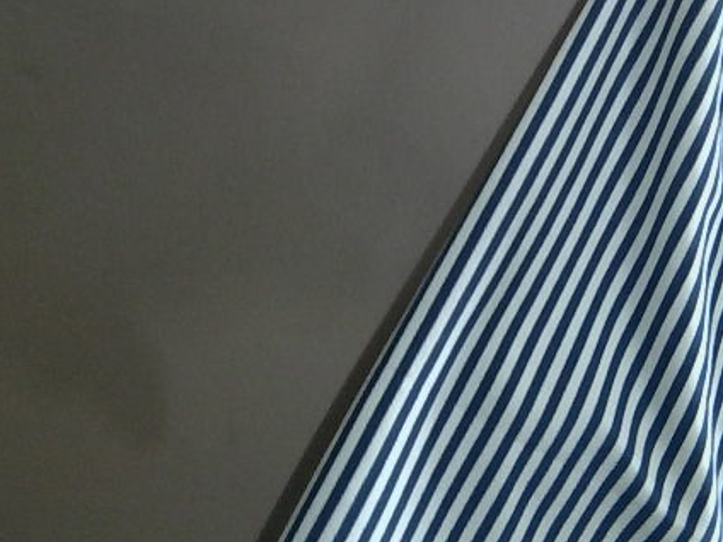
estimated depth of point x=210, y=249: 20.5 centimeters
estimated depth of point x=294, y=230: 20.7 centimeters
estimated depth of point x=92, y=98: 20.5 centimeters
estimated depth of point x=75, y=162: 20.4 centimeters
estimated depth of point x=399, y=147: 21.0 centimeters
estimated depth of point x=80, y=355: 20.2 centimeters
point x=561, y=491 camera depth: 22.8 centimeters
